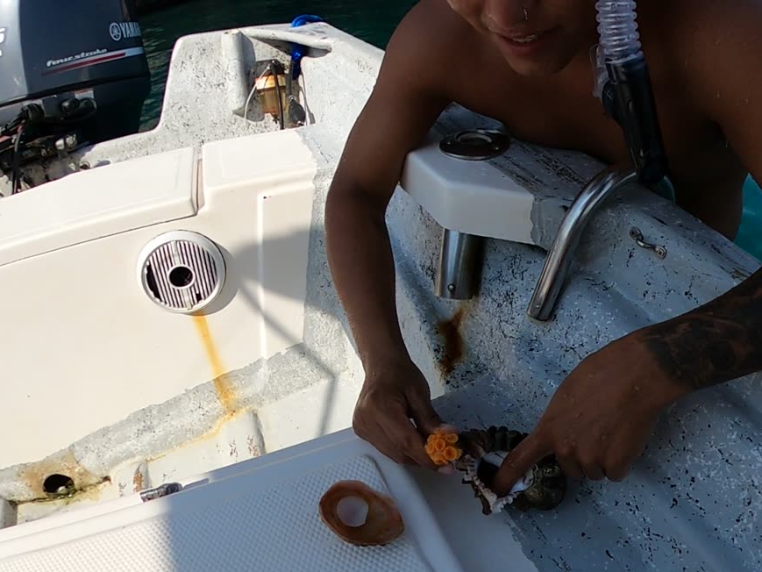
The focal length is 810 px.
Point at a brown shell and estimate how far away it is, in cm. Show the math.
Pixel: (374, 522)
Endpoints: (321, 496), (402, 532)
Size in pixels = √((402 - 321)² + (532 - 496)²) = 89 px
Physical size ≈ 6.5 cm
Depth = focal length × physical size / size in pixels = 810 × 6.5 / 89 = 59.2 cm
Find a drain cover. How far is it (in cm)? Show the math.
Pixel: (182, 271)
Endpoints: (138, 260), (223, 280)
Size in pixels = √((223 - 138)² + (280 - 260)²) = 87 px
Physical size ≈ 11.3 cm
Depth = focal length × physical size / size in pixels = 810 × 11.3 / 87 = 105.2 cm
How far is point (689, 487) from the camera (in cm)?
61.8
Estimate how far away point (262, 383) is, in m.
1.207
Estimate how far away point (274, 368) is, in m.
1.207
